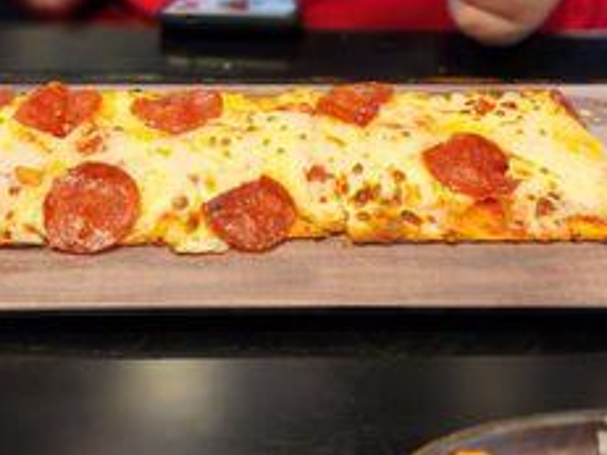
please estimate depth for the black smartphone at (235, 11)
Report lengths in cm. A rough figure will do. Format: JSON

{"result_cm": 64}

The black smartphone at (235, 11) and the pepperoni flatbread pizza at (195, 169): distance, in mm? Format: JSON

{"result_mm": 124}

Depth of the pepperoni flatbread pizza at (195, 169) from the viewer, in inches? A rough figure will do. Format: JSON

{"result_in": 21}

